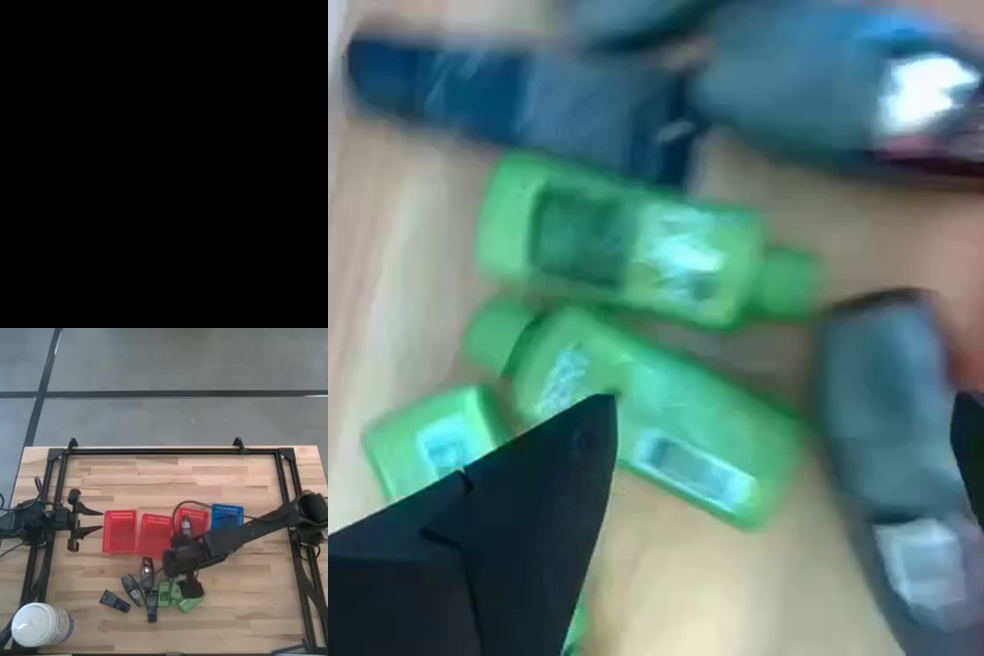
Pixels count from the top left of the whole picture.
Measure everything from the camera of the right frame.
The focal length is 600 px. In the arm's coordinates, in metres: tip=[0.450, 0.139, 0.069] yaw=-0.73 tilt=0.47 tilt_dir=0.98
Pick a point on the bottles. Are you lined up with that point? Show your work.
Bottles: pixel (640, 396)
Where the gripper would land: (795, 416)
Offset right in the image ≈ -0.040 m
Offset up in the image ≈ 0.006 m
Image right, in the arm's axes = (cos(yaw), sin(yaw)) = (cos(-0.73), sin(-0.73)) = (0.745, -0.667)
Image up, in the arm's axes = (-sin(yaw), cos(yaw)) = (0.667, 0.745)
Move = offset right × image right + offset up × image up = -0.040 × (0.745, -0.667) + 0.006 × (0.667, 0.745) = (-0.026, 0.031) m
Goal = tip + move = (0.450, 0.139) + (-0.026, 0.031) = (0.424, 0.170) m
Distance to move = √((-0.026)² + 0.031²) = 0.040 m
Lined up (within 0.02 m)? 0.040 ≥ 0.02, so no
